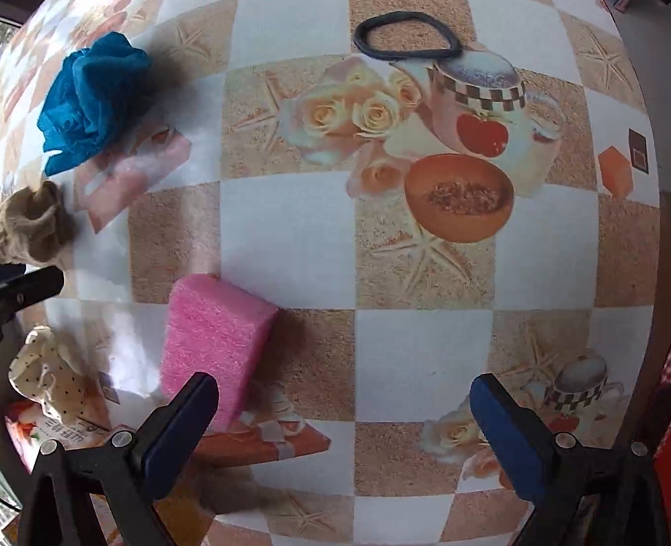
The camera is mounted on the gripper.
Input: Let me check the distance from the tabletop located at <290, 246> to the spot at pixel <201, 64>. [millimetres]
Output: 120 mm
Input: Measure the straight-line distance from the spot at pixel <292, 235> to the pink sponge located at <214, 339>. [millimetres]
Output: 58 mm
Input: From where this photo was taken, how far away is the pink sponge located at <214, 339> (millimetres)?
Output: 121 mm
